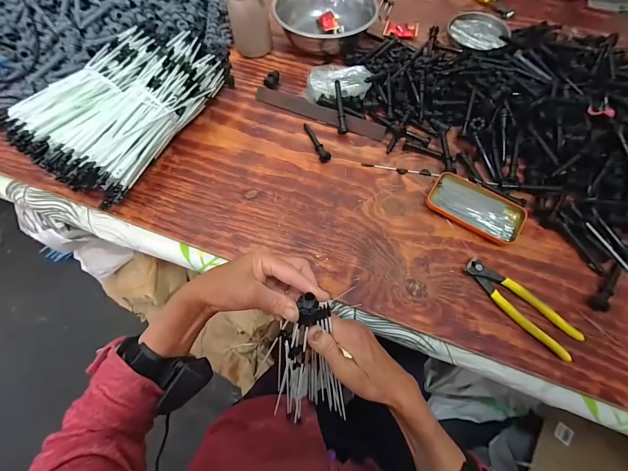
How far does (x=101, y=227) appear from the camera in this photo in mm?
508

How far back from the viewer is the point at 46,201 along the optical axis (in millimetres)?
539

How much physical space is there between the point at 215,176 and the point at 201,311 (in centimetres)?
27.2

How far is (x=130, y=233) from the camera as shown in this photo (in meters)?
0.503

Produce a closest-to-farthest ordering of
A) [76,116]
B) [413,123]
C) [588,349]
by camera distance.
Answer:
[588,349]
[76,116]
[413,123]

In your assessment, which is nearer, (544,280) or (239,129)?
(544,280)

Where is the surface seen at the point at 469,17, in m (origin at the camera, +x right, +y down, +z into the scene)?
(0.382, -0.534, 0.726)

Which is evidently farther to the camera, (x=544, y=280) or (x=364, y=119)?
(x=364, y=119)

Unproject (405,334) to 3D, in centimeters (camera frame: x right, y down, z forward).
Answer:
(13.3, 14.5, 43.3)

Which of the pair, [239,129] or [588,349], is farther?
[239,129]

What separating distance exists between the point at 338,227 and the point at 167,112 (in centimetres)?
33.5

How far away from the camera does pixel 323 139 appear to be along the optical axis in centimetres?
56.6

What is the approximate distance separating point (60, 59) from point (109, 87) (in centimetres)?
24.6

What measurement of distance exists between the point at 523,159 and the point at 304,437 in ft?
2.005

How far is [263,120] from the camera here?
584 millimetres

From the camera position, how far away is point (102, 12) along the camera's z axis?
0.622m

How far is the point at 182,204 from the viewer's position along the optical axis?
506mm

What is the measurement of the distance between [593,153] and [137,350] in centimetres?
76.2

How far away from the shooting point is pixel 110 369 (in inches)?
12.78

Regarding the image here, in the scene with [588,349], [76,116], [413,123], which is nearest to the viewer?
[588,349]

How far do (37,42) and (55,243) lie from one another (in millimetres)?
424

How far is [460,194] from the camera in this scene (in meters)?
0.501

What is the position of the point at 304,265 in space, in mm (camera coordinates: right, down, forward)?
(-11, 36, 363)
